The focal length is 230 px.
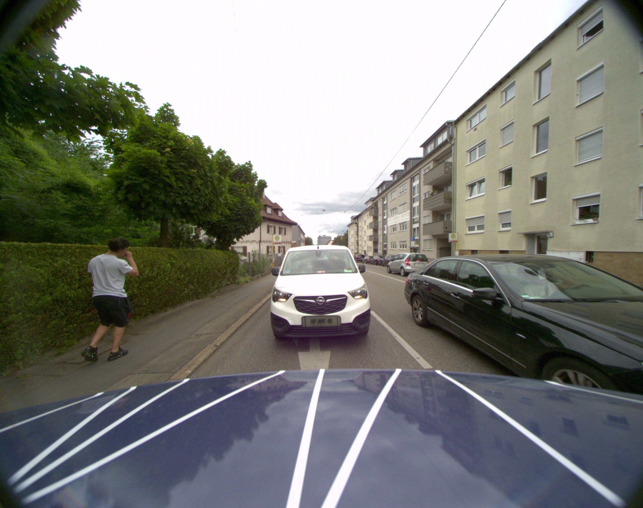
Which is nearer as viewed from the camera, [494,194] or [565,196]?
[565,196]

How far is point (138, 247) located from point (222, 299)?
4212 millimetres

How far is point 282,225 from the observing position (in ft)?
114

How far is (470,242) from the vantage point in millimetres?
18924

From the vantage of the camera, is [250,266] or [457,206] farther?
[457,206]

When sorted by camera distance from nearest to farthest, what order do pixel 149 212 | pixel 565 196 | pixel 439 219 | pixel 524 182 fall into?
1. pixel 149 212
2. pixel 565 196
3. pixel 524 182
4. pixel 439 219

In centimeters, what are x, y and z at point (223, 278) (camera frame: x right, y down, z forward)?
(-401, 87, 911)

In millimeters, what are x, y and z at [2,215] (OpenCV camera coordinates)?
(-9074, -1151, 6403)

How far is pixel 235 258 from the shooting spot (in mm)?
10611

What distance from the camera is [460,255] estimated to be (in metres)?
20.2

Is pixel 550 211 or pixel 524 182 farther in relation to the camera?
pixel 524 182

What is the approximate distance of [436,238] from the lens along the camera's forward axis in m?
24.3

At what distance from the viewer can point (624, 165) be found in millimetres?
9431

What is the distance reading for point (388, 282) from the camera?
1233 centimetres

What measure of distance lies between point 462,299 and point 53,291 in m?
5.63

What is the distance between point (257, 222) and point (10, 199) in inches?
288

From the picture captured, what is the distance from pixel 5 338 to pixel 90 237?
7.21m

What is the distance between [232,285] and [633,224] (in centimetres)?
1702

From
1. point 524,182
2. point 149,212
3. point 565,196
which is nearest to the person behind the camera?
point 149,212

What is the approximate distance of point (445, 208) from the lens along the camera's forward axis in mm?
23249

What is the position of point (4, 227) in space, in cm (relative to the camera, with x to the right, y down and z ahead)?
(-989, -92, 701)

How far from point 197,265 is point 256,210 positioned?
404cm

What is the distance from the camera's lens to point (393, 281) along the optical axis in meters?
12.9
